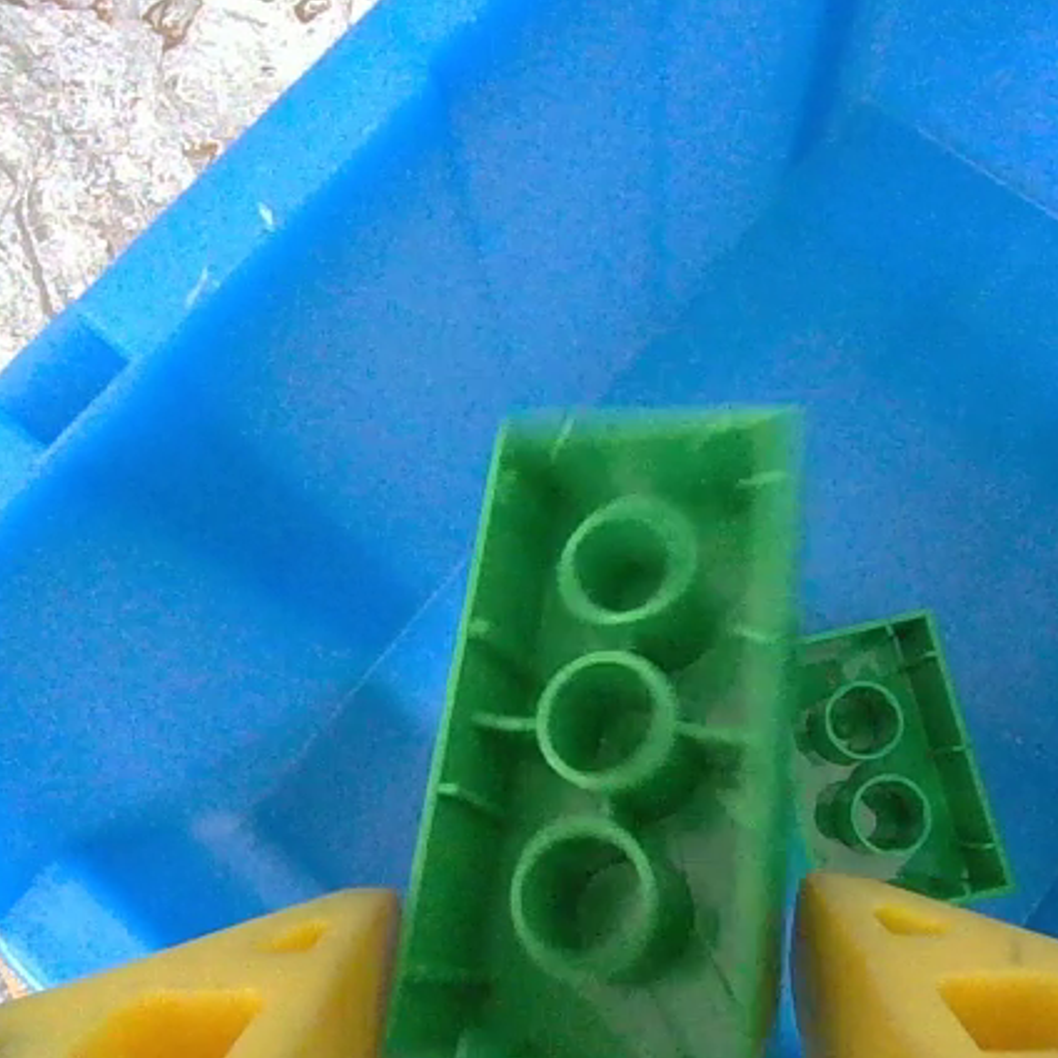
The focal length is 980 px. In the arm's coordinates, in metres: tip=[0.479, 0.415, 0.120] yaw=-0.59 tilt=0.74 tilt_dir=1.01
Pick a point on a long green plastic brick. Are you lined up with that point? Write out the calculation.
Long green plastic brick: pixel (602, 759)
Going straight down, the gripper lands at: (600, 928)
Gap right in the picture ≈ 0.001 m
Gap up in the picture ≈ 0.015 m
Picture right, in the arm's axes = (cos(yaw), sin(yaw)) = (cos(-0.59), sin(-0.59)) = (0.831, -0.556)
Picture up, in the arm's axes = (-sin(yaw), cos(yaw)) = (0.556, 0.831)
Move = gap right × picture right + gap up × picture up = 0.001 × (0.831, -0.556) + 0.015 × (0.556, 0.831) = (0.009, 0.012) m
New position = tip + move = (0.479, 0.415) + (0.009, 0.012) = (0.488, 0.427) m
Distance to move = √(0.009² + 0.012²) = 0.015 m
Lined up (within 0.02 m)? 0.015 < 0.02, so yes
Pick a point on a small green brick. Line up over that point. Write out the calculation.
Small green brick: pixel (887, 759)
Going straight down, the gripper lands at: (600, 928)
Gap right in the picture ≈ 0.047 m
Gap up in the picture ≈ 0.021 m
Picture right, in the arm's axes = (cos(yaw), sin(yaw)) = (cos(-0.59), sin(-0.59)) = (0.831, -0.556)
Picture up, in the arm's axes = (-sin(yaw), cos(yaw)) = (0.556, 0.831)
Move = gap right × picture right + gap up × picture up = 0.047 × (0.831, -0.556) + 0.021 × (0.556, 0.831) = (0.051, -0.009) m
New position = tip + move = (0.479, 0.415) + (0.051, -0.009) = (0.530, 0.406) m
Distance to move = √(0.051² + (-0.009)²) = 0.052 m
Lined up to begin with (within 0.02 m)? 0.052 ≥ 0.02, so no
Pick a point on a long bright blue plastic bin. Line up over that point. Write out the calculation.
Long bright blue plastic bin: pixel (163, 535)
Going straight down, the gripper lands at: (600, 928)
Gap right in the picture ≈ -0.049 m
Gap up in the picture ≈ 0.042 m
Picture right, in the arm's axes = (cos(yaw), sin(yaw)) = (cos(-0.59), sin(-0.59)) = (0.831, -0.556)
Picture up, in the arm's axes = (-sin(yaw), cos(yaw)) = (0.556, 0.831)
Move = gap right × picture right + gap up × picture up = -0.049 × (0.831, -0.556) + 0.042 × (0.556, 0.831) = (-0.017, 0.062) m
New position = tip + move = (0.479, 0.415) + (-0.017, 0.062) = (0.462, 0.477) m
Distance to move = √((-0.017)² + 0.062²) = 0.064 m
Lined up to begin with (within 0.02 m)? 0.064 ≥ 0.02, so no
